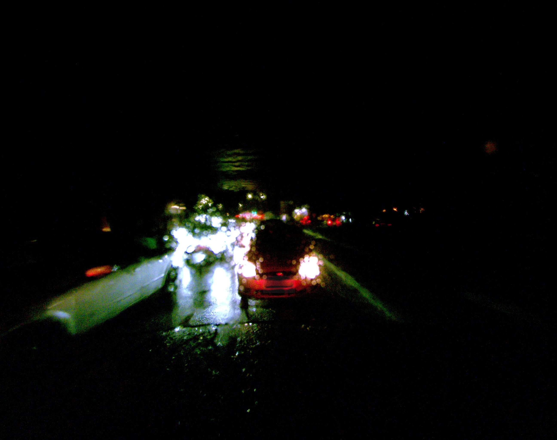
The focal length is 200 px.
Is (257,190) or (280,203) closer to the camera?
(257,190)

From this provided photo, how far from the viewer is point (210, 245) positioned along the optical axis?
325 inches

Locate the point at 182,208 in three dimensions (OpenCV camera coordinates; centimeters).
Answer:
(-1225, -167, 2474)

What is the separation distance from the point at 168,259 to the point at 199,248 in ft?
12.8

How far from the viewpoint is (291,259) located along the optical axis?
412 cm

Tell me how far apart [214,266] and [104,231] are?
11.8ft

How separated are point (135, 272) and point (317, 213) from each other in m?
72.8

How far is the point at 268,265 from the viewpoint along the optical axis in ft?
12.3

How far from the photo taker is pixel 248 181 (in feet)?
57.0

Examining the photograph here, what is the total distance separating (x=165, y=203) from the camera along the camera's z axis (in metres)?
21.2

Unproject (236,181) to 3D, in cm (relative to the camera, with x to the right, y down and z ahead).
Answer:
(-385, -360, 1743)

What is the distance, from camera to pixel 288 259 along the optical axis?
4119 mm

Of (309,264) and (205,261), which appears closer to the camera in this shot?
(309,264)

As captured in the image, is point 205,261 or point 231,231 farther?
point 231,231

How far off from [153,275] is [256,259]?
196 centimetres

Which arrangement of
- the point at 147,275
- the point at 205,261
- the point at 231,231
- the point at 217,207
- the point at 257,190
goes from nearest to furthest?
the point at 147,275, the point at 205,261, the point at 231,231, the point at 257,190, the point at 217,207

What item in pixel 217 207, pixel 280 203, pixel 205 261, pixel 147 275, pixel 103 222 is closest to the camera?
pixel 147 275

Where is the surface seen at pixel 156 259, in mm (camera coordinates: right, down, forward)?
(-2477, 756, 3945)

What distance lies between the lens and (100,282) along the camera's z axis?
2.44m

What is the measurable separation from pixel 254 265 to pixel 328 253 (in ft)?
18.0

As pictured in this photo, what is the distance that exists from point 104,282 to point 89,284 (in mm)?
167

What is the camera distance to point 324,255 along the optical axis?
26.1 ft

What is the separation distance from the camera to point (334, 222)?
30.4 meters
